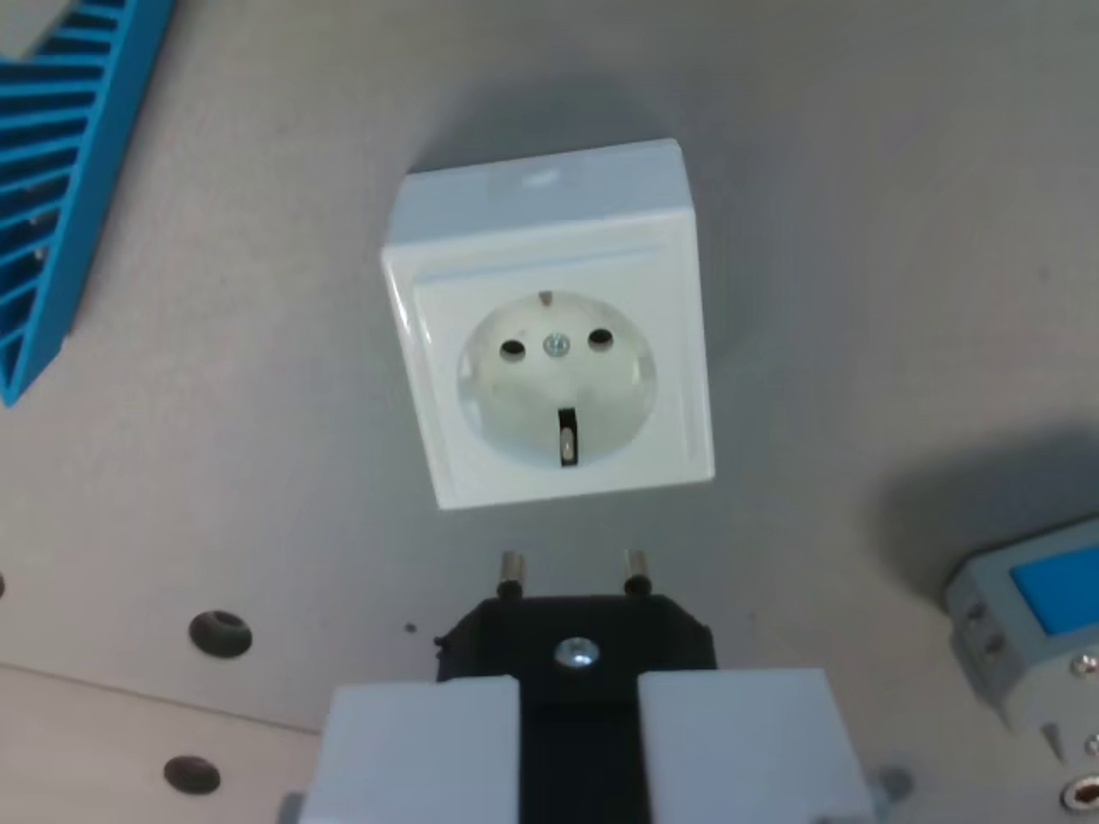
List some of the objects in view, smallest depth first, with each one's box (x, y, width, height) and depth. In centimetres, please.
blue plastic cable duct: [0, 0, 175, 405]; 20.1 cm
white power socket: [383, 141, 331, 367]; 21.7 cm
gray electrical connector: [946, 520, 153, 246]; 26.7 cm

